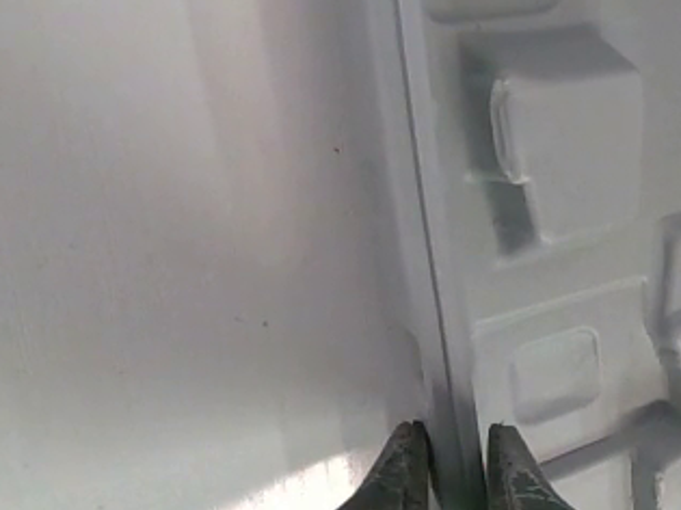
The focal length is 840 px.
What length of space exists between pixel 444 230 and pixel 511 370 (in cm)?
3.4

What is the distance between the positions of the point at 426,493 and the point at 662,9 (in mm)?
101

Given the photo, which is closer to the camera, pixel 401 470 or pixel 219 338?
pixel 401 470

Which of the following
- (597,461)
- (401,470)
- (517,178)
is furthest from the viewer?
(597,461)

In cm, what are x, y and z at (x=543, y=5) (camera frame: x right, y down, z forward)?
(3.5, -4.3, 14.6)

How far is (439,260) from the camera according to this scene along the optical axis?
0.138m

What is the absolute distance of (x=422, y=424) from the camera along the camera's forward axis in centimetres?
14.3

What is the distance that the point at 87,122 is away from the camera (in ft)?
0.434

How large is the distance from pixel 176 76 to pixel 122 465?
0.205 ft

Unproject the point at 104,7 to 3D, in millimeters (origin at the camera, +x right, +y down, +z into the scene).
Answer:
(-33, -35, 131)

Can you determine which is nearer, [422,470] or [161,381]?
[422,470]

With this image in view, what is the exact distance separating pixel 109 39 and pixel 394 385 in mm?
74

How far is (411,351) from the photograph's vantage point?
153 millimetres

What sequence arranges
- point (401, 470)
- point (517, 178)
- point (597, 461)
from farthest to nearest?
1. point (597, 461)
2. point (517, 178)
3. point (401, 470)

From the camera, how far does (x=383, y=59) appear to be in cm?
13.6

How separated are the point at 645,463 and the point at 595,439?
0.039 feet

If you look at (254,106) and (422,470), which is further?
(254,106)

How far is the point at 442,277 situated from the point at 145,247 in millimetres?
47

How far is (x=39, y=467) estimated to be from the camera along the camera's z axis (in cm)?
13.7

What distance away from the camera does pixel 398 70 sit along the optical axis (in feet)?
0.447

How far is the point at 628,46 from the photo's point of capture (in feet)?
0.505

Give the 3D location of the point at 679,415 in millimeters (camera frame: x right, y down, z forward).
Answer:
(73, 34, 171)

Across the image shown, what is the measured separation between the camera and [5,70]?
0.128 m
